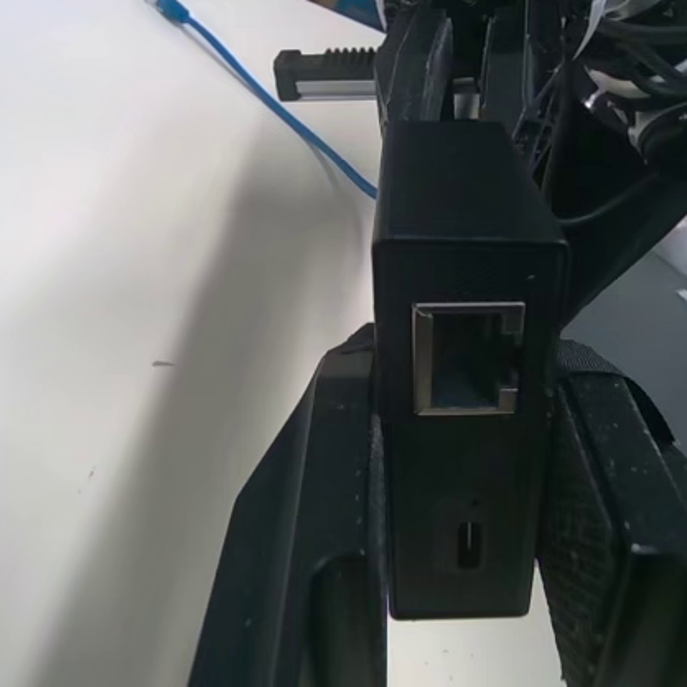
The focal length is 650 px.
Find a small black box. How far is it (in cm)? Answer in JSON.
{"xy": [465, 341], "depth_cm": 7.0}
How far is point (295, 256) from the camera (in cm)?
27.6
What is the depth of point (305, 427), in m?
0.07
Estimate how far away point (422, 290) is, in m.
0.07
